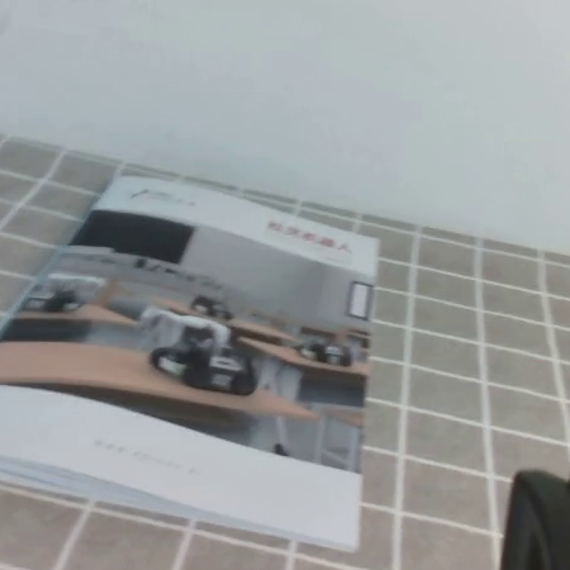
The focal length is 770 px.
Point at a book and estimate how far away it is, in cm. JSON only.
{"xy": [177, 370], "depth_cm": 42.1}
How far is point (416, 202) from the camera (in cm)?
59.7
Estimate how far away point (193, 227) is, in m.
0.537
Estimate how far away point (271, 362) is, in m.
0.444
